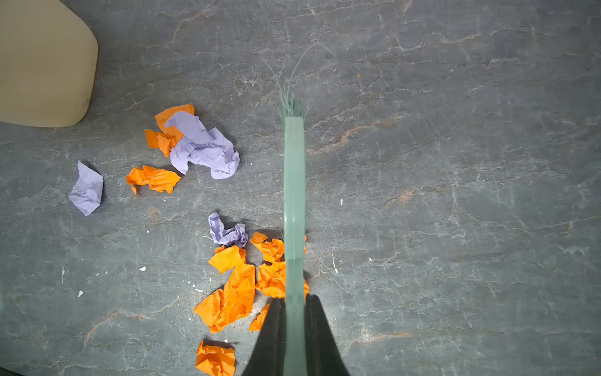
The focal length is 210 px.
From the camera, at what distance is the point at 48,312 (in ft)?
1.13

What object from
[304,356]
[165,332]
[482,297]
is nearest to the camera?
[304,356]

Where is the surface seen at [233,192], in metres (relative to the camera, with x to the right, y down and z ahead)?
(-0.091, 0.008, 0.321)

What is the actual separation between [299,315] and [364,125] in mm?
275

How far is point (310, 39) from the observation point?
12.63 inches

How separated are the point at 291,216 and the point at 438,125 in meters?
0.29

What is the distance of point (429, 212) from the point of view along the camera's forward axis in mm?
281

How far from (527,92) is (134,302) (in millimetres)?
628

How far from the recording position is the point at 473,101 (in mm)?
285

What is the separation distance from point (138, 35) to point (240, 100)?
0.22 metres

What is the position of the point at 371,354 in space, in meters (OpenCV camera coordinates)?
(0.103, 0.207, 0.278)

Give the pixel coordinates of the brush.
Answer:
(294, 195)

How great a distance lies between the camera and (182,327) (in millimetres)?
315

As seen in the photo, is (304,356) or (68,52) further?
(68,52)

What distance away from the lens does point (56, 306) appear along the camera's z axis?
34.4 cm

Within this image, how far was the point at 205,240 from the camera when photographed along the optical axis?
321 millimetres

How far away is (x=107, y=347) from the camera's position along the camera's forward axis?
327mm

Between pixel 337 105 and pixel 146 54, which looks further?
pixel 146 54
